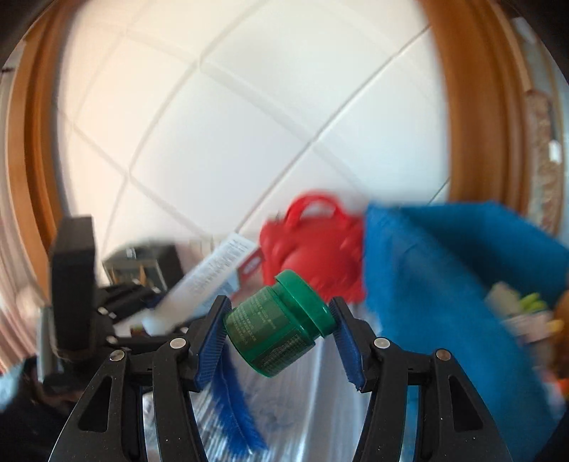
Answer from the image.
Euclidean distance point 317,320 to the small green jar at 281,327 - 0.7 in
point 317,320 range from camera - 3.7 in
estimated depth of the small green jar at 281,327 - 3.7 in
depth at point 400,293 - 9.6 in
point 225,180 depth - 22.1 in
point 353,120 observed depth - 18.8 in
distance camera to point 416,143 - 17.6 in
